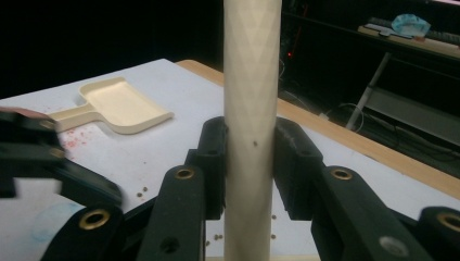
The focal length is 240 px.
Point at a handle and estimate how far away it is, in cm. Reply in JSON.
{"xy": [74, 116], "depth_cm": 36.5}
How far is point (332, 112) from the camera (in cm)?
182.1
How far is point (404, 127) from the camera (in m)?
1.650
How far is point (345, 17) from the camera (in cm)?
159.1
